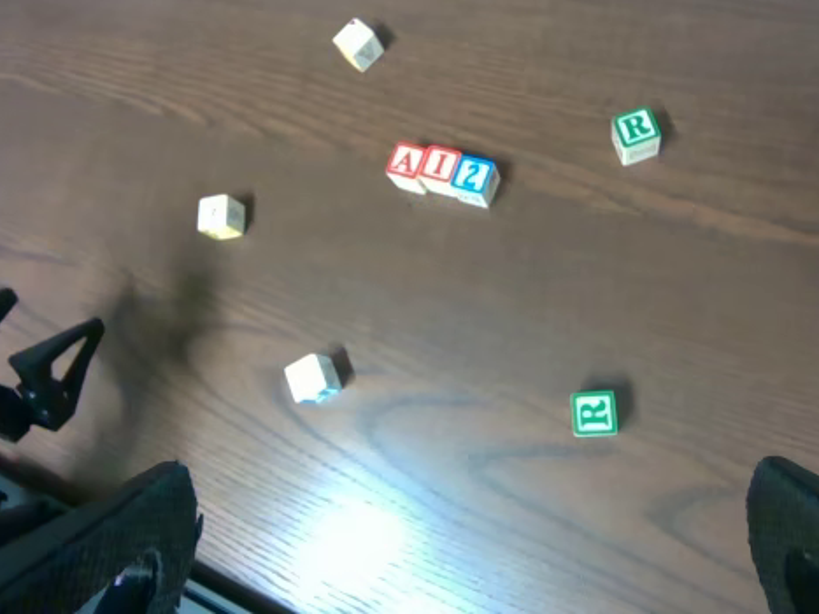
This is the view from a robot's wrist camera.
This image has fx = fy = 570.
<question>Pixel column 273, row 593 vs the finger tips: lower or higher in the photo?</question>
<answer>lower</answer>
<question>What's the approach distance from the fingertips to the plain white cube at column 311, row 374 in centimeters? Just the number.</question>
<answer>31.9</answer>
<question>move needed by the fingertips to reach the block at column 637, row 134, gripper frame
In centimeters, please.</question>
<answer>right 13.2 / up 0.3 / forward 38.0</answer>
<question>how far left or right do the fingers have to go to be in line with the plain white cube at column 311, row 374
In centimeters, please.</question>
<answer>left 12.5</answer>
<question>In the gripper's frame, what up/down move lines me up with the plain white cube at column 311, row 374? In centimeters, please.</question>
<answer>down 17.7</answer>
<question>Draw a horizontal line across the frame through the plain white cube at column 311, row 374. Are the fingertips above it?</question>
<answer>no</answer>
